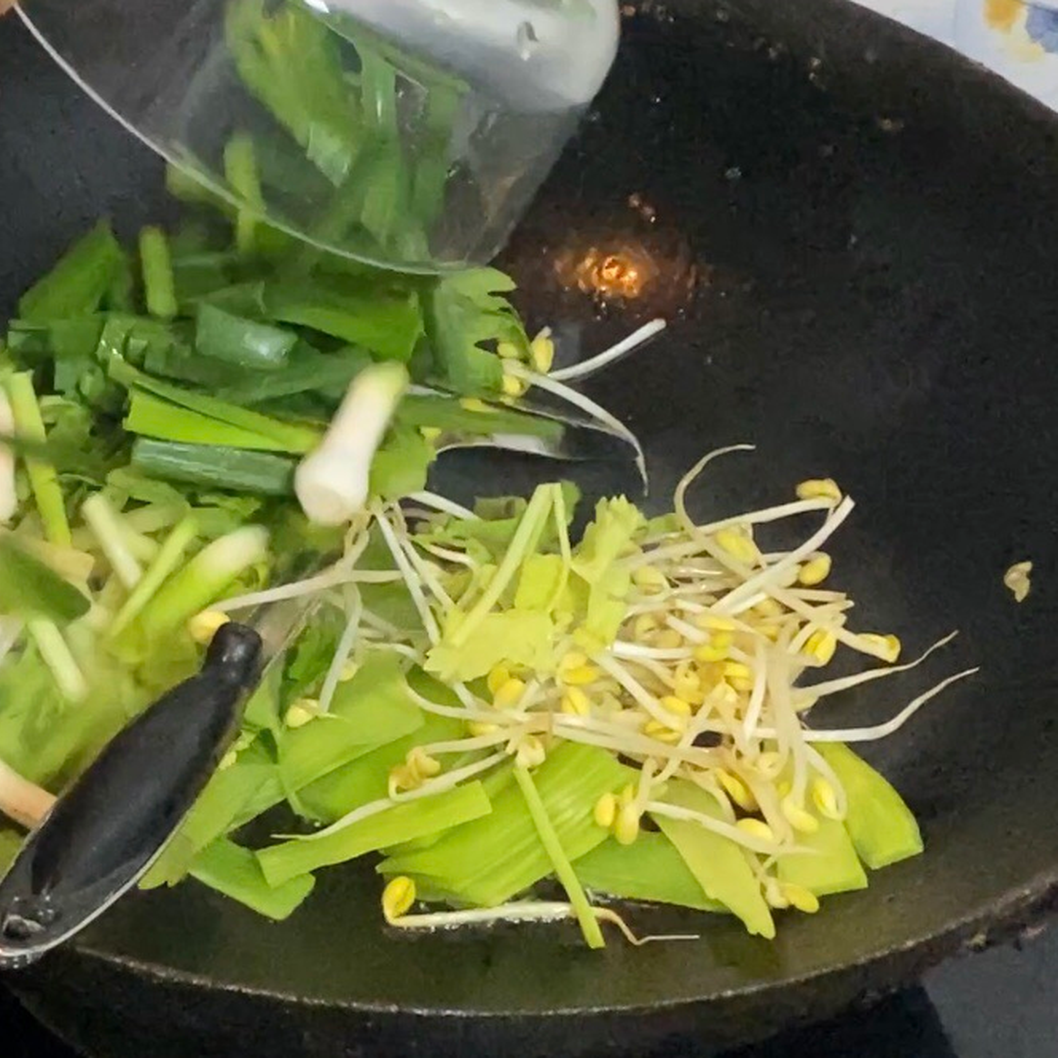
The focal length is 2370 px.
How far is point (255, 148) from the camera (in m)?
0.592
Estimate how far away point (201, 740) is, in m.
0.522
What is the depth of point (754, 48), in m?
0.661
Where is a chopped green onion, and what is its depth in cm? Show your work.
Pixel: (156, 572)
Endpoints: (112, 634), (195, 520)
Apparent span = sqrt((195 - 112)^2 + (634 - 520)^2) = 141 px
Physical span: about 3.7 cm
Distance from the camera = focal length * physical span / apparent span = 2370 * 3.7 / 141 = 62.2 cm
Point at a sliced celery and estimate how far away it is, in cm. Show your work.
Pixel: (515, 835)
Endpoints: (423, 889), (623, 765)
Apparent span = sqrt((623 - 423)^2 + (889 - 765)^2) = 235 px
Physical span: about 5.7 cm
Distance from the camera = focal length * physical span / apparent span = 2370 * 5.7 / 235 = 57.5 cm
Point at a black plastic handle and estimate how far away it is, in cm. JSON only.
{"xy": [121, 807], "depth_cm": 49.8}
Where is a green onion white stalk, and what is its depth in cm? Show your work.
Pixel: (349, 446)
Endpoints: (313, 521), (391, 364)
Apparent span = sqrt((391 - 313)^2 + (521 - 364)^2) = 175 px
Physical span: about 4.6 cm
Distance from the camera = focal length * physical span / apparent span = 2370 * 4.6 / 175 = 62.3 cm
